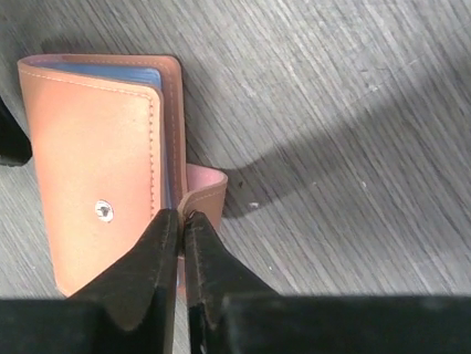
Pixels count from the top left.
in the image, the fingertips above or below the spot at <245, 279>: above
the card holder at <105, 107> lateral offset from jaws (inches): 1 left
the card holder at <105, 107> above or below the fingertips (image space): above
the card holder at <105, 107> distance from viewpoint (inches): 7
